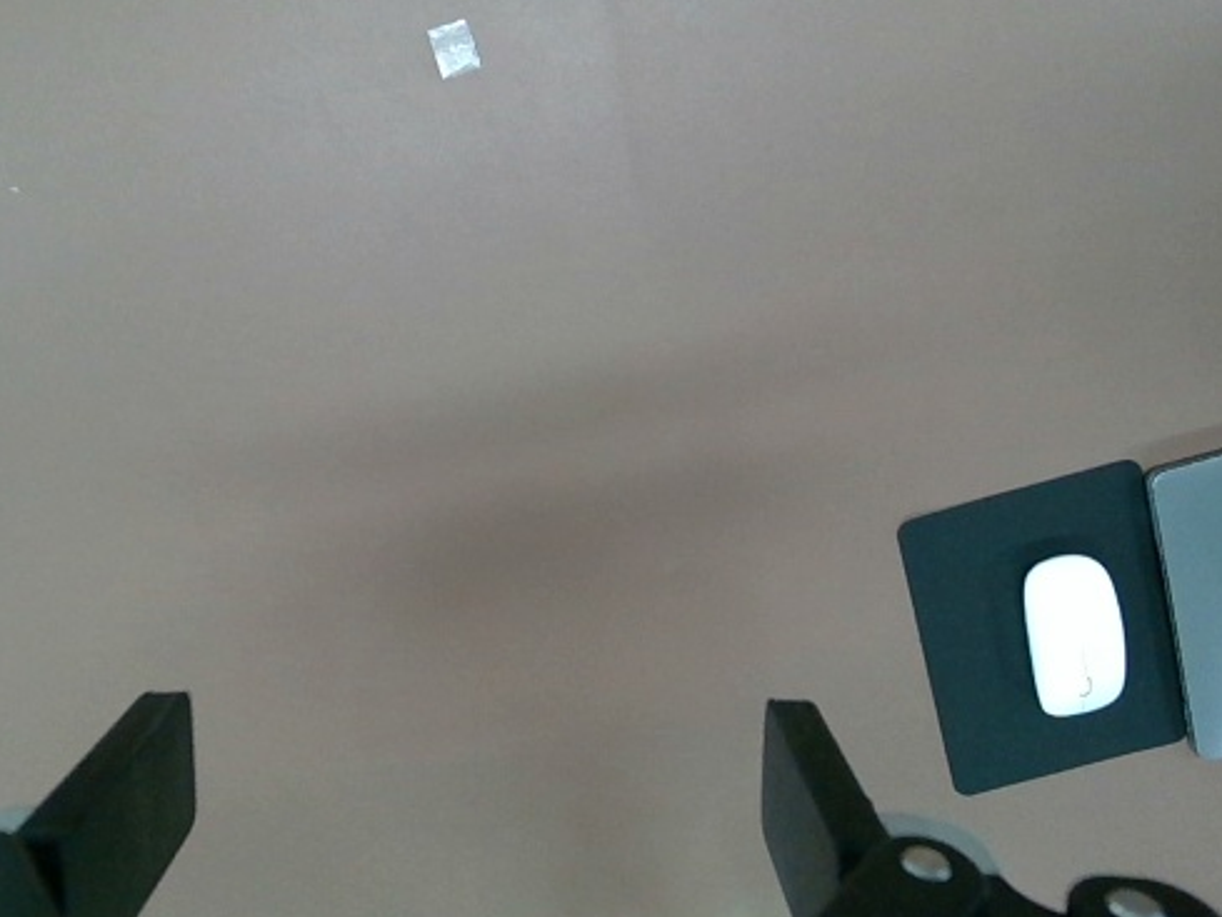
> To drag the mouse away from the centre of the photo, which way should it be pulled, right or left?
right
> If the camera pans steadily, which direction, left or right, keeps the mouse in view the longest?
right
